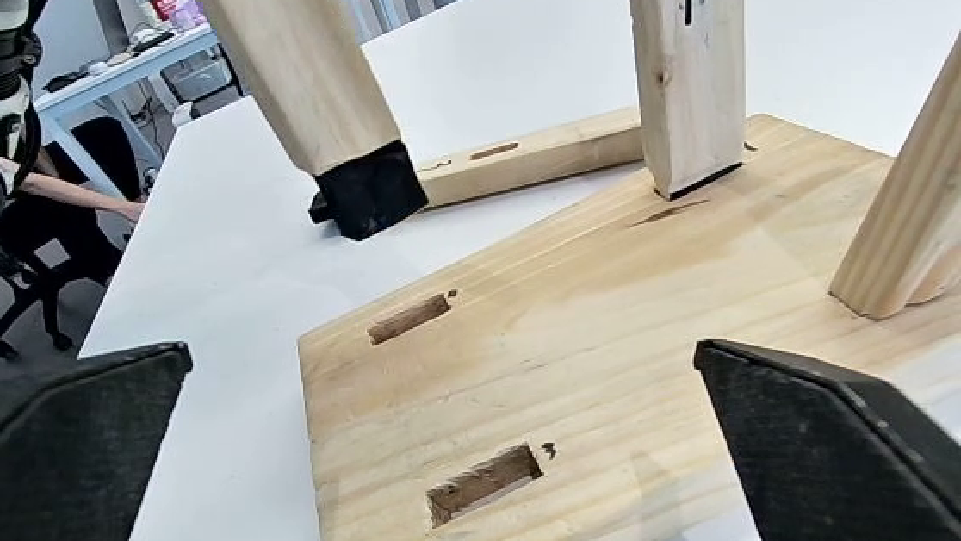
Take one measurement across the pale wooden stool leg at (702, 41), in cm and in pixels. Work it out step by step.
Actual span ≈ 4.0 cm
Edges: (635, 44), (743, 40)
Span in the image = sqrt((743 - 635)^2 + (44 - 40)^2) = 108 px
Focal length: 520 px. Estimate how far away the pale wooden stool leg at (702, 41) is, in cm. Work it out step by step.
Depth = focal length * actual span / span in the image = 520 * 4.0 / 108 = 19.3 cm
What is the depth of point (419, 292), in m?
0.23
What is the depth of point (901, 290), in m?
0.14
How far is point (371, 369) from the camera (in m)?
0.20
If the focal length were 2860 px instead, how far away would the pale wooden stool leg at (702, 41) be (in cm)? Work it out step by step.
Depth = focal length * actual span / span in the image = 2860 * 4.0 / 108 = 105.9 cm
